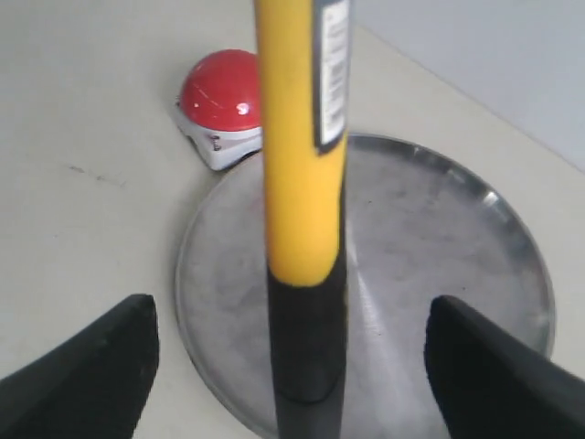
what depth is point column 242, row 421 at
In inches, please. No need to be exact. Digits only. 11
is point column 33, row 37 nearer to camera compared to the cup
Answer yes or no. cup not found
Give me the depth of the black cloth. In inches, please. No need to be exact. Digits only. not found
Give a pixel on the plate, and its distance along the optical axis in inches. column 439, row 248, 14 inches
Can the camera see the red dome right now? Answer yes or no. yes
